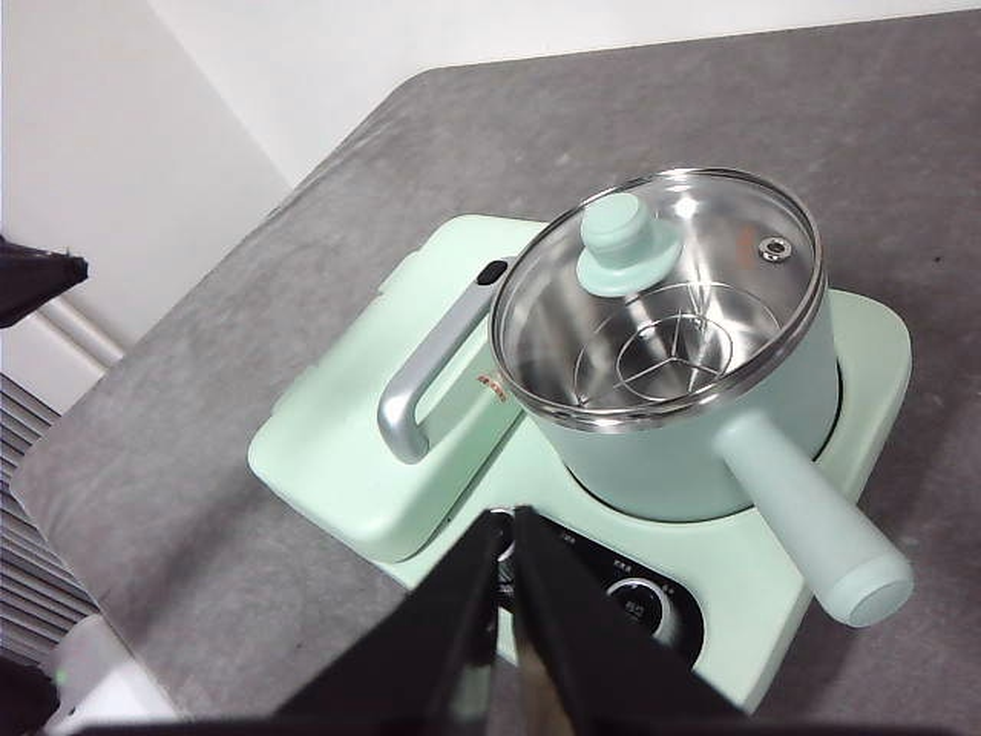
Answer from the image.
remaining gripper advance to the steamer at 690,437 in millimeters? 149 mm
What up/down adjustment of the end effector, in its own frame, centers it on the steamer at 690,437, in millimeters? down: 58 mm
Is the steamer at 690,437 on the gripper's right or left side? right
